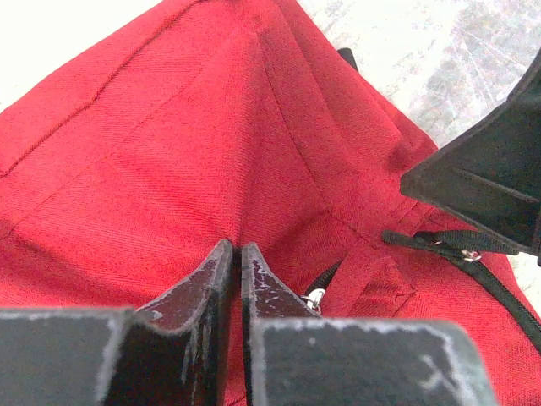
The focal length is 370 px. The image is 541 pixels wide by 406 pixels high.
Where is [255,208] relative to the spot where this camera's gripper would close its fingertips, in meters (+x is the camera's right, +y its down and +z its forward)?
(0.005, -0.015, 0.049)

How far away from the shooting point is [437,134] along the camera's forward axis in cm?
27.2

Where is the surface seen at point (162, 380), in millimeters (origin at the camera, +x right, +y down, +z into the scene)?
(-14, 23, 47)

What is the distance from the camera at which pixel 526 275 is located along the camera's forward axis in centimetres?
25.3

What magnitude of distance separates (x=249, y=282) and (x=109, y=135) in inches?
6.45

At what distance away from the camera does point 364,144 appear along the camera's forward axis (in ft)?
0.77

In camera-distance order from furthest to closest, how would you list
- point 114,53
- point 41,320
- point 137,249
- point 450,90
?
point 450,90
point 114,53
point 137,249
point 41,320

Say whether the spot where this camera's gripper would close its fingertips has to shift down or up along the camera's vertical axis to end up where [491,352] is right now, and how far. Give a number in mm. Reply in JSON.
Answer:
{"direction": "down", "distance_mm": 61}

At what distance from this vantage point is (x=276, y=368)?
31mm

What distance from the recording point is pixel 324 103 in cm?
22.2

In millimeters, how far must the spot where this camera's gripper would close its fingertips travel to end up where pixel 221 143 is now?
68

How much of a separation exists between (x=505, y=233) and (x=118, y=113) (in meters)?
0.22

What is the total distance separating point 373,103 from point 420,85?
0.224ft

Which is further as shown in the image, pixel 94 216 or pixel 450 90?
pixel 450 90

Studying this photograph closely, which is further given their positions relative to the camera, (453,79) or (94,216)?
(453,79)

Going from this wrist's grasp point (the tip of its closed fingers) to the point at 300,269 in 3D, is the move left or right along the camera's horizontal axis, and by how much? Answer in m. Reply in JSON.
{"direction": "right", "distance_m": 0.030}

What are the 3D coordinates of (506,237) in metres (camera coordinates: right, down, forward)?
(0.104, 0.015, 0.164)

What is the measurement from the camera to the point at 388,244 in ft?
0.73

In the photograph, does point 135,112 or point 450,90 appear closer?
point 135,112

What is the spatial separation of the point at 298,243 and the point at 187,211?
0.07 meters

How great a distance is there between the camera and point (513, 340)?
19.8cm

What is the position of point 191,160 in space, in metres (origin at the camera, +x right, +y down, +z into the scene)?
(-0.043, -0.023, 0.195)

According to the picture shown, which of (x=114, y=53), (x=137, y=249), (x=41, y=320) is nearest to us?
(x=41, y=320)

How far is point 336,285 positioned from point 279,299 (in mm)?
126

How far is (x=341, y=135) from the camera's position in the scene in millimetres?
230

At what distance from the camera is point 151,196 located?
0.20m

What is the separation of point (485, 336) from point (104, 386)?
0.22 meters
